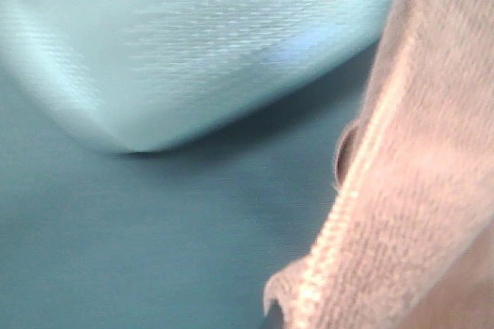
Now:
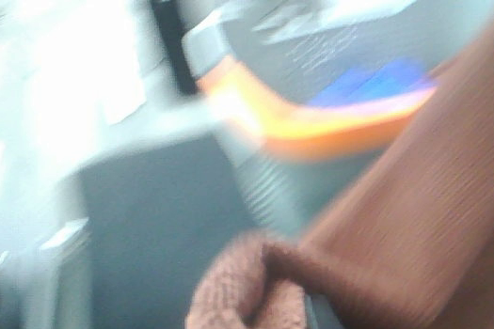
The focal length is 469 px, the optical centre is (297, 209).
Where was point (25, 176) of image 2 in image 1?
out of view
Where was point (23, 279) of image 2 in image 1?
out of view
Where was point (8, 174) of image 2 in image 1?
out of view
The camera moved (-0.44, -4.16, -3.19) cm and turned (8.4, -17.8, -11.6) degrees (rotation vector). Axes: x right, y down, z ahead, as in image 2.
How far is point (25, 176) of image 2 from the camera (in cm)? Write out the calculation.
In image 1: out of view, so can't triangulate
Depth by eye ~ 47.7 cm
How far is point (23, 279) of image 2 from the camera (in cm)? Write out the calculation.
In image 1: out of view, so can't triangulate
Depth by eye ~ 39.9 cm
